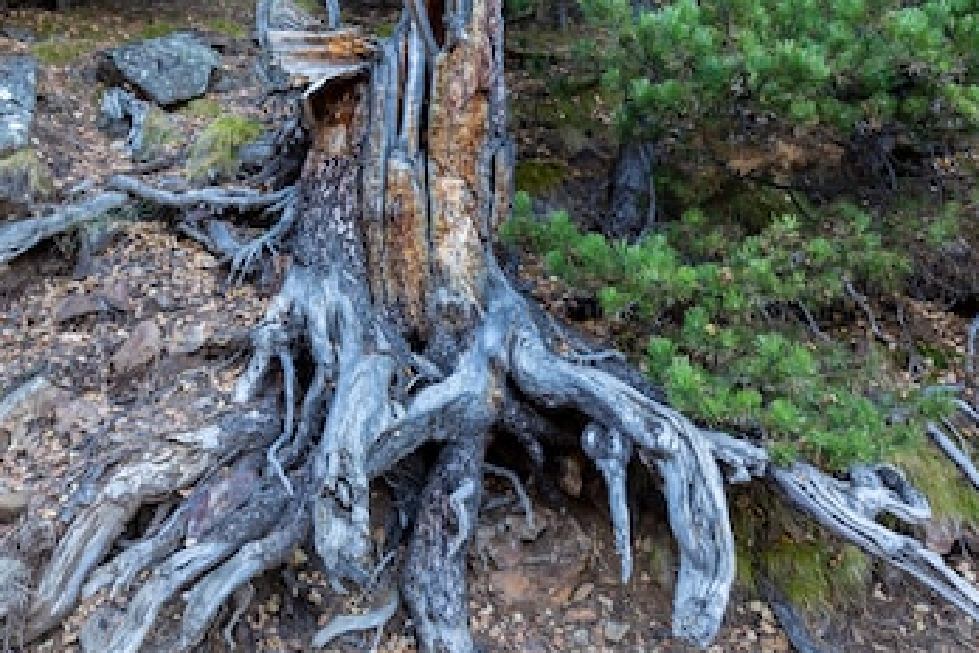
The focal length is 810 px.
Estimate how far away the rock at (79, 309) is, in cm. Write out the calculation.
Endpoints: (52, 321), (109, 300)
True span ~ 38.6 cm
Span in pixels = sqrt((109 - 52)**2 + (321 - 300)**2) = 61 px
Distance = focal length * true span / span in pixels = 810 * 38.6 / 61 = 512.6 cm
